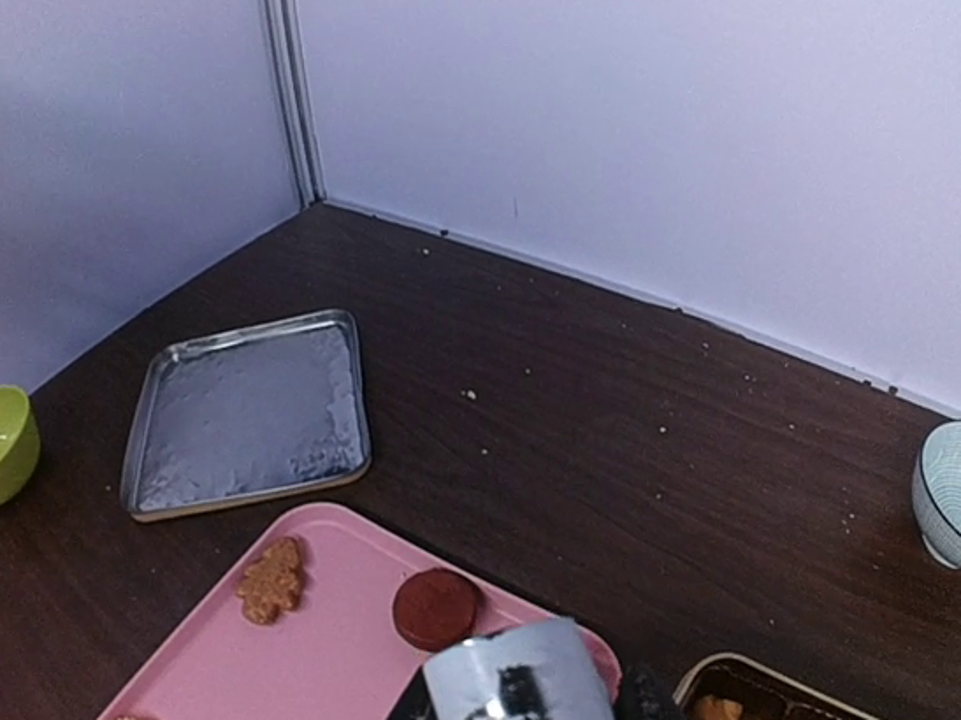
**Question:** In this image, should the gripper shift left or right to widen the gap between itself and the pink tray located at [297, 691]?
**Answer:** Right.

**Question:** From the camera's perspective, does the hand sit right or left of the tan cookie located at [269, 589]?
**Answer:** Right.

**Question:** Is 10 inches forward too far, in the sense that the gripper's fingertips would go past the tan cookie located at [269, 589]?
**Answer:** Yes.

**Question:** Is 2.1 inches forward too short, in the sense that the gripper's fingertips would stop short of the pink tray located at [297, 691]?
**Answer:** Yes.

